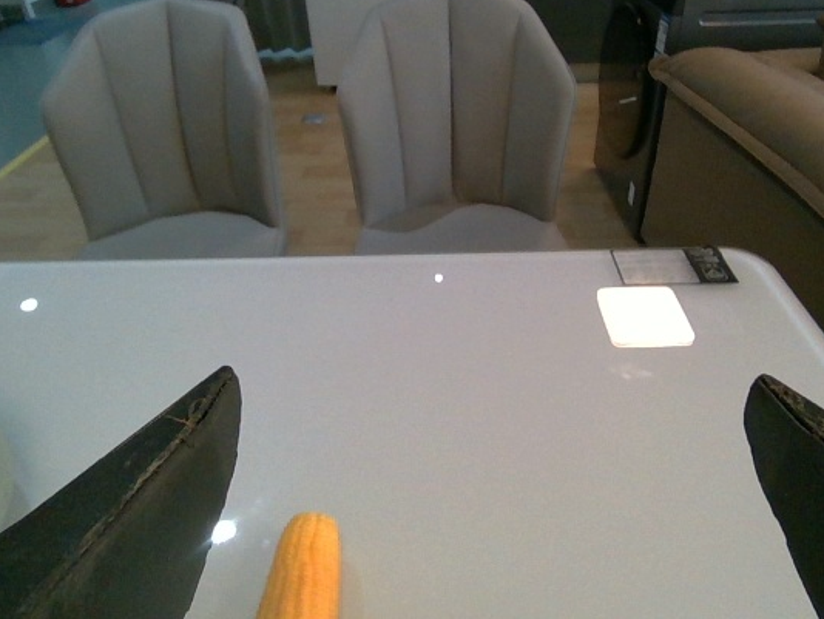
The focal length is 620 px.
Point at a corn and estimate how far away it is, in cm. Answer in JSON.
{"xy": [303, 588], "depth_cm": 36.3}
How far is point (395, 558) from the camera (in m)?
0.433
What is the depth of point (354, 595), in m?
0.407
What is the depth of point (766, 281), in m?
0.732
